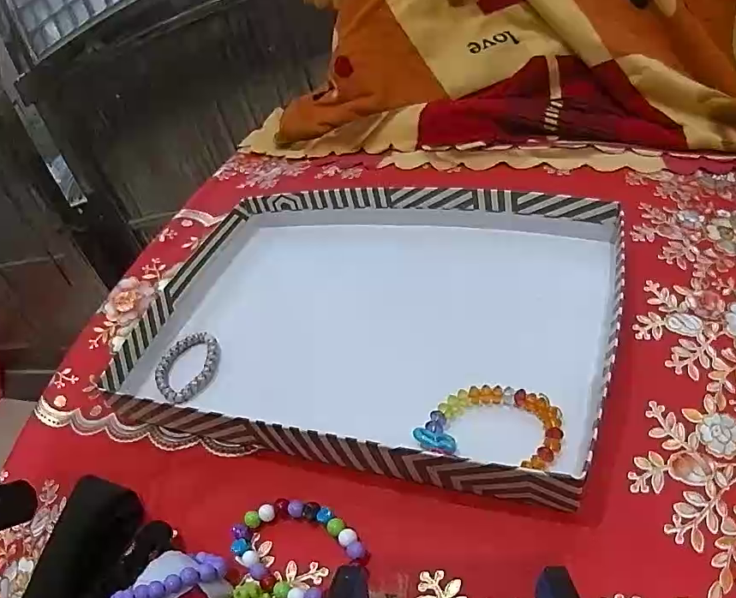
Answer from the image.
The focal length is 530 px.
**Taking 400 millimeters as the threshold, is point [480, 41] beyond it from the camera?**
Yes.

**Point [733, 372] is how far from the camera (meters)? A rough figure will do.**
The distance between the lens and point [733, 372] is 0.26 meters.

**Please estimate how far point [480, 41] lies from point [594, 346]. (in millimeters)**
Taking depth into account, point [480, 41] and point [594, 346] are 434 millimeters apart.

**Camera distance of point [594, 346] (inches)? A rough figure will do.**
The depth of point [594, 346] is 12 inches.

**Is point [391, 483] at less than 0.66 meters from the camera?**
Yes.

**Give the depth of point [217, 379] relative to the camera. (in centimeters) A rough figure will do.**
From the viewpoint of this photo, point [217, 379] is 36 centimeters away.

